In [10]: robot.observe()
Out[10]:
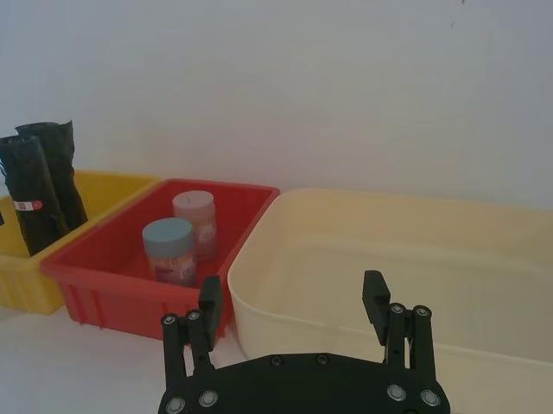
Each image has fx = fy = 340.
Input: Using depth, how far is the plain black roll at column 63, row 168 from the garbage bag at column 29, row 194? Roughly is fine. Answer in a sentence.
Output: Taking depth into account, the plain black roll at column 63, row 168 and the garbage bag at column 29, row 194 are 0.07 m apart.
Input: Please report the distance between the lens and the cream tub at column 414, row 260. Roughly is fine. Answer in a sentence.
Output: The distance from the camera to the cream tub at column 414, row 260 comes out to 0.42 m.
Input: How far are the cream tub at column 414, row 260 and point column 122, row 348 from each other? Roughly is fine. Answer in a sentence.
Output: The vector from the cream tub at column 414, row 260 to point column 122, row 348 has a length of 0.34 m.
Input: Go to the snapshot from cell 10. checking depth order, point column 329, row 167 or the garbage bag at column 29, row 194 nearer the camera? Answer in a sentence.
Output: Of point column 329, row 167 and the garbage bag at column 29, row 194, the one in front from the camera's view is the garbage bag at column 29, row 194.
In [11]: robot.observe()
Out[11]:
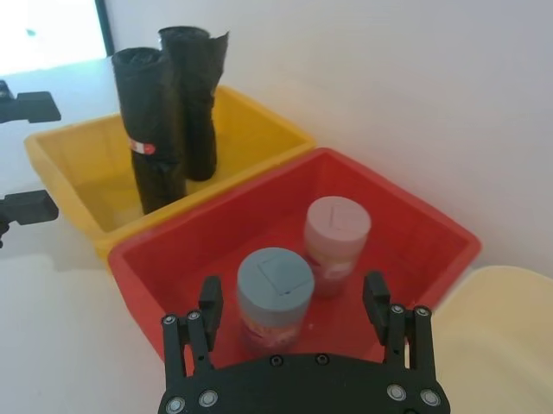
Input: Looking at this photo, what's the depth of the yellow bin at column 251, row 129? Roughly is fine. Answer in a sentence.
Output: The yellow bin at column 251, row 129 is at a depth of 0.41 m.
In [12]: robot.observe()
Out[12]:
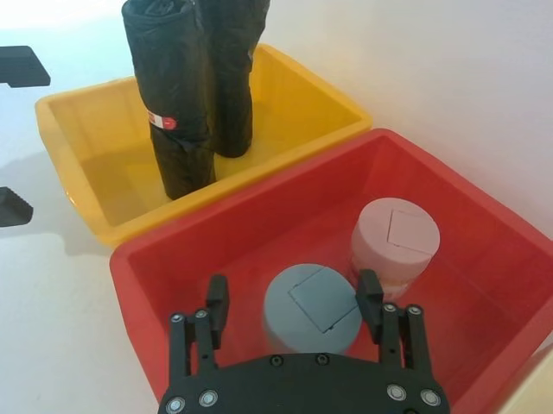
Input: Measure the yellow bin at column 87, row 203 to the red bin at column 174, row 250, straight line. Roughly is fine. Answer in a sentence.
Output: A straight line from the yellow bin at column 87, row 203 to the red bin at column 174, row 250 would be 0.06 m long.
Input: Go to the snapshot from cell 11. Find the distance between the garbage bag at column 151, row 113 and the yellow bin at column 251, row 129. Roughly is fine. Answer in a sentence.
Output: In the real scene, the garbage bag at column 151, row 113 and the yellow bin at column 251, row 129 are separated by 0.15 m, point to point.
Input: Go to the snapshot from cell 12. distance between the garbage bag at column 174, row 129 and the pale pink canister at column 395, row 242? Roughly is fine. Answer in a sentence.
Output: The distance separating the garbage bag at column 174, row 129 and the pale pink canister at column 395, row 242 is roughly 0.16 m.
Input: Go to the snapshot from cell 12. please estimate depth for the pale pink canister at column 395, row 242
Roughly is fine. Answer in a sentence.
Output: The distance between the lens and the pale pink canister at column 395, row 242 is 0.19 m.
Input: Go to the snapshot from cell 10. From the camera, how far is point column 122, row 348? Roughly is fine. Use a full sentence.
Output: The distance from the camera to point column 122, row 348 comes out to 0.31 m.
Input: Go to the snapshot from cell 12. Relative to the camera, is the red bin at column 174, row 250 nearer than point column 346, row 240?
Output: yes
